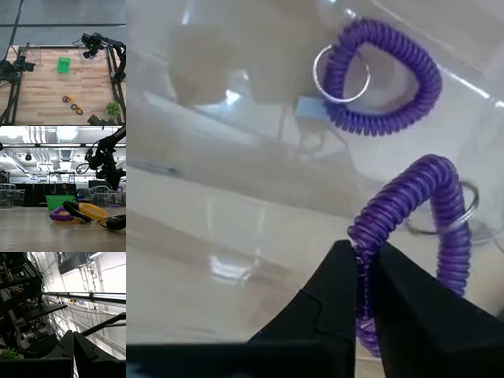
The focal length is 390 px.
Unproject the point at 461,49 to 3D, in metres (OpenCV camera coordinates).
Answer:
(0.068, -0.064, 0.177)

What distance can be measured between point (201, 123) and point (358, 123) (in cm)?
7.2

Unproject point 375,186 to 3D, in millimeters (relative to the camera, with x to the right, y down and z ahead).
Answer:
(32, -1, 205)

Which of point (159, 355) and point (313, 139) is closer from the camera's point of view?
point (159, 355)

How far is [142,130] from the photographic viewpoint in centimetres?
18.0

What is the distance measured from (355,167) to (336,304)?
135mm

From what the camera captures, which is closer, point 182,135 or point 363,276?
point 363,276

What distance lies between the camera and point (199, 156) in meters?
0.189

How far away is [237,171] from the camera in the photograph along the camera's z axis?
193 millimetres

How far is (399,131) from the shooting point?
17.9 cm

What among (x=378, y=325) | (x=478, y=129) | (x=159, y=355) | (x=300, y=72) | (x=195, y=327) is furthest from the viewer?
(x=195, y=327)

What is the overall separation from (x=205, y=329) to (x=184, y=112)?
0.135 metres

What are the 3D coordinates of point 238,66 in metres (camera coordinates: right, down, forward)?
(-0.033, -0.053, 0.172)

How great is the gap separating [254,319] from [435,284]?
184 mm

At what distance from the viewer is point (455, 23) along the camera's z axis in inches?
6.74

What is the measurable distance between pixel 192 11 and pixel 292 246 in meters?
0.124

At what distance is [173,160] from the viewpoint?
0.188m

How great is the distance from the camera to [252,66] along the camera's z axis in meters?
0.172

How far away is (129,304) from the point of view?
8.83 inches

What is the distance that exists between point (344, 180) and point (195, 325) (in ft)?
0.421

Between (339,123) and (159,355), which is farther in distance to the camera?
(339,123)

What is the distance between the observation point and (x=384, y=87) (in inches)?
7.12

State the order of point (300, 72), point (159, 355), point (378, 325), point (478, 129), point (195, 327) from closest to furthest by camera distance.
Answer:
point (159, 355) → point (378, 325) → point (300, 72) → point (478, 129) → point (195, 327)
